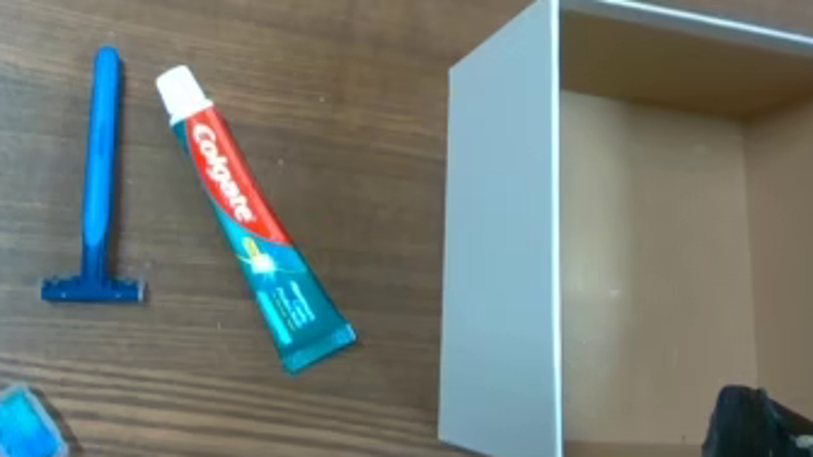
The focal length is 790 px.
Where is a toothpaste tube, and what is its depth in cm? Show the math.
Pixel: (313, 334)
Edges: (178, 68), (322, 356)
Size in pixels = sqrt((322 - 178)^2 + (356 - 68)^2) = 322 px
Real size: about 14.3 cm
Distance = focal length * real size / size in pixels = 790 * 14.3 / 322 = 35.1 cm
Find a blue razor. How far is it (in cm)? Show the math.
Pixel: (93, 286)
Edges: (93, 78), (93, 301)
Size in pixels = 301 - 78 = 223 px
Real size: about 9.8 cm
Distance = focal length * real size / size in pixels = 790 * 9.8 / 223 = 34.7 cm
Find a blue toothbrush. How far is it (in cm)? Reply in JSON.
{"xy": [18, 426], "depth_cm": 30.9}
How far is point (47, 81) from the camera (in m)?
0.354
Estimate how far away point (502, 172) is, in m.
0.334
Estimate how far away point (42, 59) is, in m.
0.356
